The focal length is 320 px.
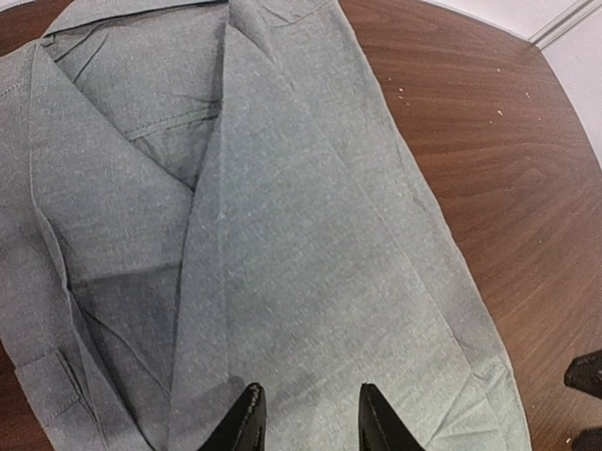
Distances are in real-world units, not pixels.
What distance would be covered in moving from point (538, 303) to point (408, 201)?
0.168 meters

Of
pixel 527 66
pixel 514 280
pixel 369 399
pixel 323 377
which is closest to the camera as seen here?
pixel 369 399

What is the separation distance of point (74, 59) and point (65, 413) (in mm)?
178

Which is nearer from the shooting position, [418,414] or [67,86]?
[67,86]

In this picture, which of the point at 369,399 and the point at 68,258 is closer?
the point at 369,399

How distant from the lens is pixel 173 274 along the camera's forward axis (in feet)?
0.398

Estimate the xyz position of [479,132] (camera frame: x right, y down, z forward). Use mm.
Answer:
(149, -89, 240)

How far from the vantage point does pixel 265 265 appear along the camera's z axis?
13.3 cm

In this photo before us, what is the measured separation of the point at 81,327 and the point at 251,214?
88mm

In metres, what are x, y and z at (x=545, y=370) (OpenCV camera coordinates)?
(0.208, 0.120, 0.207)

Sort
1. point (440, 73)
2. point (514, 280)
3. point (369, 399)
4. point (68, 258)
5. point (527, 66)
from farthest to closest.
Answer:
point (527, 66) → point (440, 73) → point (514, 280) → point (68, 258) → point (369, 399)

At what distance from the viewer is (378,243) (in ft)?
0.521

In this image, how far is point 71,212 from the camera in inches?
4.19

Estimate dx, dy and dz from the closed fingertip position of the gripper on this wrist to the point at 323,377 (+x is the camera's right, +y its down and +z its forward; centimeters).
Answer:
(0.5, 1.0, 3.8)

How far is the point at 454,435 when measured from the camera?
14.7 cm

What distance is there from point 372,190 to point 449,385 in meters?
0.118

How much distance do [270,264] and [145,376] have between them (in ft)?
0.238

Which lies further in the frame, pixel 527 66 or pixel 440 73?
pixel 527 66

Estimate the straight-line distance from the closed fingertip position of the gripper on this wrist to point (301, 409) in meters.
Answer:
0.039

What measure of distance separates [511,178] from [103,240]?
0.301m

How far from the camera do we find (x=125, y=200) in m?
0.116

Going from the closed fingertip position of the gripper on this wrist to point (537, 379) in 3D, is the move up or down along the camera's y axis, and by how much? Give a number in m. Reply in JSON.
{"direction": "down", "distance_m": 0.070}

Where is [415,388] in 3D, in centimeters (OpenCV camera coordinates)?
(5.5, 8.0, 14.5)

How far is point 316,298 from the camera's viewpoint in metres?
0.139

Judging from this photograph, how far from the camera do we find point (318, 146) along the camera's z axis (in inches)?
6.35

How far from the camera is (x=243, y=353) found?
0.121 meters

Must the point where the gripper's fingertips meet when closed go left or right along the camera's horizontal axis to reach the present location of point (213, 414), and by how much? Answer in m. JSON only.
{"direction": "left", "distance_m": 0.039}
